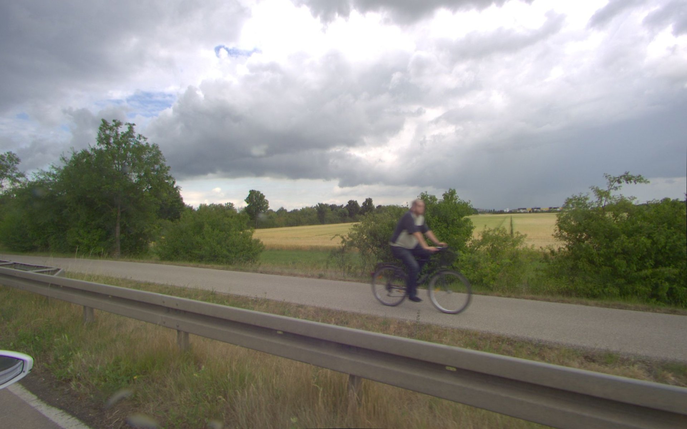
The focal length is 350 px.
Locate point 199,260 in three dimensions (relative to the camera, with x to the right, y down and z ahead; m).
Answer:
(-5.78, 1.50, 14.02)

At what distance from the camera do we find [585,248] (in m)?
7.66

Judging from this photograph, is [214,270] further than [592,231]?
Yes

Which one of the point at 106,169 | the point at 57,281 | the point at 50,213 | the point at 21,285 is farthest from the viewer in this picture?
the point at 50,213

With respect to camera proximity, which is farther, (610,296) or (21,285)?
(610,296)

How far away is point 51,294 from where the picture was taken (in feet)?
15.8

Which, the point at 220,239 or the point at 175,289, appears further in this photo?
the point at 220,239

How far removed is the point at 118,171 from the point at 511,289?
50.1 ft

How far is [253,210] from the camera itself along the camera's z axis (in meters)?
78.7

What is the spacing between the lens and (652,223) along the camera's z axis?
23.4ft

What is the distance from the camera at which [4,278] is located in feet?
19.3

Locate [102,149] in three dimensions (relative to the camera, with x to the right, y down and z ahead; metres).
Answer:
(-9.78, -2.79, 14.24)

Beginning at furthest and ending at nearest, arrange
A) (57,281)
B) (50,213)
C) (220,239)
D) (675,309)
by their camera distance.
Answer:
1. (50,213)
2. (220,239)
3. (675,309)
4. (57,281)

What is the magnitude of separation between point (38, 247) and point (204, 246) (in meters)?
12.2

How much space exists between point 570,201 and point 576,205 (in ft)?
0.56

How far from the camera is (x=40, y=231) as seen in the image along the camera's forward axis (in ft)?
61.9

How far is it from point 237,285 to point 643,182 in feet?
28.8

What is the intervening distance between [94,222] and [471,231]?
16.0 meters

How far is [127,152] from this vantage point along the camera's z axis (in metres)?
14.7

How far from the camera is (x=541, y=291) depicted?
26.1ft

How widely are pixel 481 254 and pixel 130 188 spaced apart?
14529mm

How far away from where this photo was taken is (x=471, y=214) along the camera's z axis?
9572 millimetres

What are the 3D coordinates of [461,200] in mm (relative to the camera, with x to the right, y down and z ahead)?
(3072, -512, 9223)
